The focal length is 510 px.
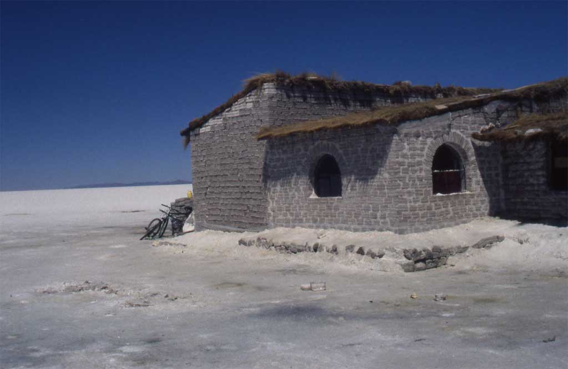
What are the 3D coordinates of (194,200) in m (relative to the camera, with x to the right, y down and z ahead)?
(-3.12, 0.54, 17.80)

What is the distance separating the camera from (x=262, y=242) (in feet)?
45.9

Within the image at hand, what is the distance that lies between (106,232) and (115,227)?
2.71 metres

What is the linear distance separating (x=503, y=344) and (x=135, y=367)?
4073 mm

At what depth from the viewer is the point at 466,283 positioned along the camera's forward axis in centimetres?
920

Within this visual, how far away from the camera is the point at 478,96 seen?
13.3 m

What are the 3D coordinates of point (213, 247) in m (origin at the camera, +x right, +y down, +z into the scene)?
(-2.14, 1.90, 15.34)

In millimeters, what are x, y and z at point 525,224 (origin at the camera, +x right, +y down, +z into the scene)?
(5736, 948, 12047)

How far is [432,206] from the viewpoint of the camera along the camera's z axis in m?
12.0

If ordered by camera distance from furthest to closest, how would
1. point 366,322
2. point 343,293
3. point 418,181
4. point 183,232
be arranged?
1. point 183,232
2. point 418,181
3. point 343,293
4. point 366,322

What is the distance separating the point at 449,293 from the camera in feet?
27.8

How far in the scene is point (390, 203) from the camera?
38.6 ft

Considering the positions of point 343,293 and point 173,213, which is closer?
point 343,293

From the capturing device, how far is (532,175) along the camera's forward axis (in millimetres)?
12531

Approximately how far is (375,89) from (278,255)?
22.3 ft

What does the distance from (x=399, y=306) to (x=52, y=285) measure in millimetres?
7295

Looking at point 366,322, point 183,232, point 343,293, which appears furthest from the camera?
point 183,232

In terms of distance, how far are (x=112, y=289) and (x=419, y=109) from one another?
7702mm

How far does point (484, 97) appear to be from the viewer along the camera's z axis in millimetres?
13031

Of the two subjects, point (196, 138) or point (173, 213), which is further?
point (173, 213)

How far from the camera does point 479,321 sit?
22.0 feet

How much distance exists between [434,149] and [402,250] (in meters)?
2.81

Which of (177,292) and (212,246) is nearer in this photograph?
(177,292)
